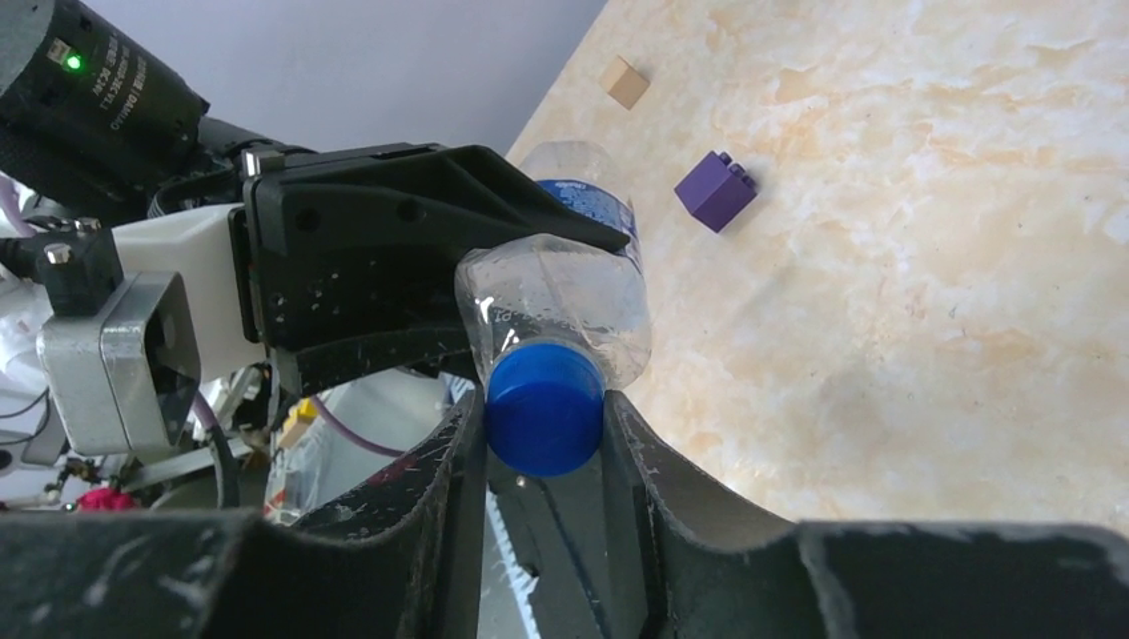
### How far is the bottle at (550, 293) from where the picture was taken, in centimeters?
The z-distance from the camera to the bottle at (550, 293) is 16.5 centimeters.

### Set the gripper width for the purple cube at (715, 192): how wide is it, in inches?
The real-world width of the purple cube at (715, 192) is close to 1.7 inches.

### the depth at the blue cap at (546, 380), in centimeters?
The distance between the lens and the blue cap at (546, 380) is 13.2 centimeters.

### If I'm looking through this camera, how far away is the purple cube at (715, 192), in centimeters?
The purple cube at (715, 192) sits 38.5 centimeters from the camera.

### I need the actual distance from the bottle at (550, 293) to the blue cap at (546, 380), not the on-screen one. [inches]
The bottle at (550, 293) and the blue cap at (546, 380) are 1.6 inches apart.

